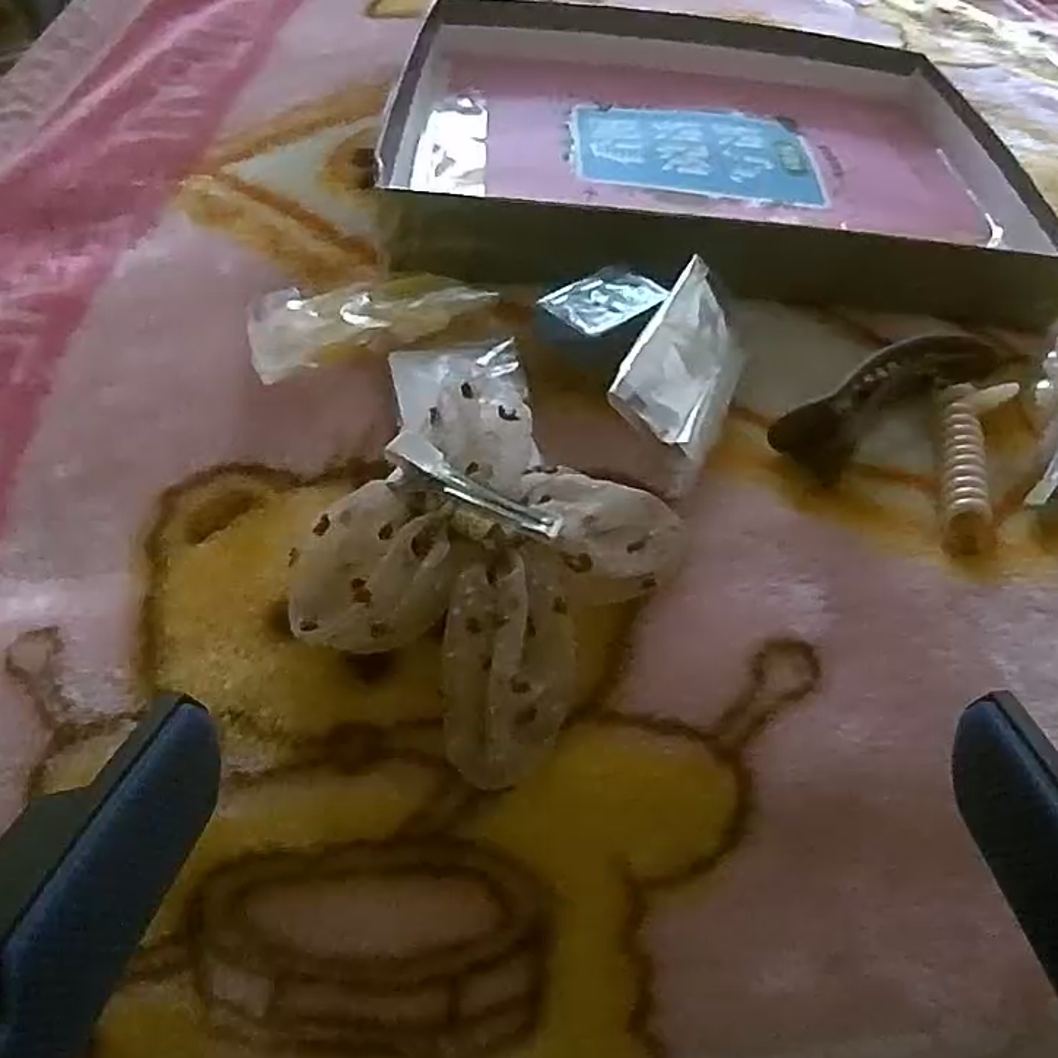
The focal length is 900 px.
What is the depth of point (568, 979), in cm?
19.2
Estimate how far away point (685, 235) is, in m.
0.326
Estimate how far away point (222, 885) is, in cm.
18.9
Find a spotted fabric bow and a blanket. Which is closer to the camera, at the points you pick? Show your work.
Spotted fabric bow: pixel (479, 540), depth ~ 21.7 cm
Blanket: pixel (16, 495), depth ~ 25.5 cm
Compare the depths: 21.7 < 25.5
Closer: spotted fabric bow
